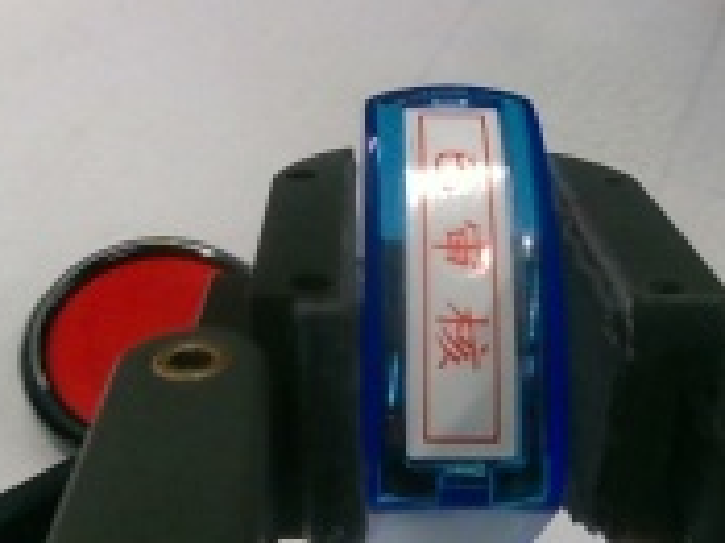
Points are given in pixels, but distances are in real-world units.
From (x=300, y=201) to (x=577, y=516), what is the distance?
0.047 meters

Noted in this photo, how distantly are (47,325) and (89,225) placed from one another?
48 millimetres

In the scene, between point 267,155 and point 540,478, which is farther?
point 267,155

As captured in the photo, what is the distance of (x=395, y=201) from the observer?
0.102 m

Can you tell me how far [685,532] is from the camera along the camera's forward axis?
0.284 ft

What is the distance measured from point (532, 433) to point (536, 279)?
0.017 m

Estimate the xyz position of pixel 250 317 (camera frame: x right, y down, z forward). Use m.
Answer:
(-0.011, 0.004, 0.088)

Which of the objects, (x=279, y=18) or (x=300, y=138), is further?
(x=279, y=18)

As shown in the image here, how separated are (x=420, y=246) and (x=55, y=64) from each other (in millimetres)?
252

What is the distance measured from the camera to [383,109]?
4.31 inches

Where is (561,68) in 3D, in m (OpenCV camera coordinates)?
(0.074, -0.075, 0.335)

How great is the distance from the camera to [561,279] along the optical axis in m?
0.100

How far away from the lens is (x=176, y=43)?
0.327 meters

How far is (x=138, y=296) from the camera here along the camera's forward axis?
9.51 inches

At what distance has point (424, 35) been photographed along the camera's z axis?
342 mm

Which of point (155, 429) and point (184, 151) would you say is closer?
point (155, 429)

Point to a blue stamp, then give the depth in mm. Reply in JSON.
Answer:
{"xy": [457, 325], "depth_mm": 98}

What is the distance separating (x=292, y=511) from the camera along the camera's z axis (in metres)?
0.093
